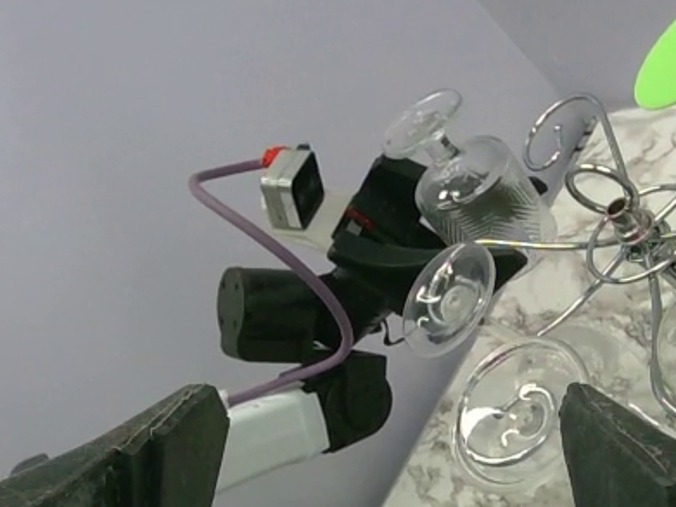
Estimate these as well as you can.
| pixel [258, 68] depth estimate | 799 millimetres |
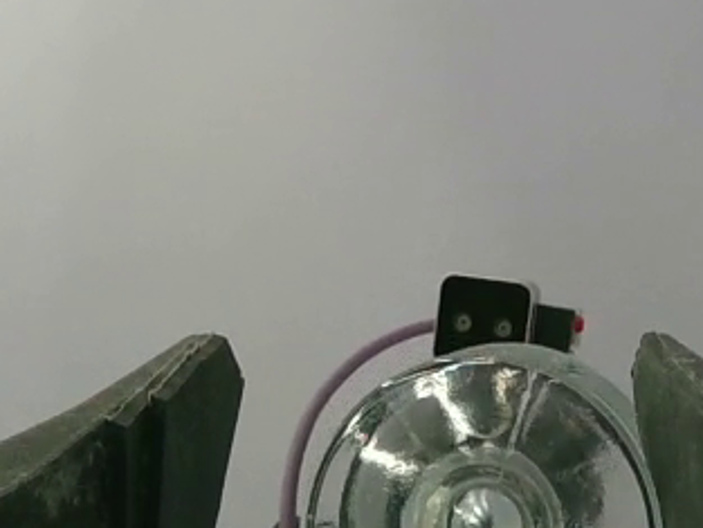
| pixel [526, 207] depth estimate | 732 millimetres |
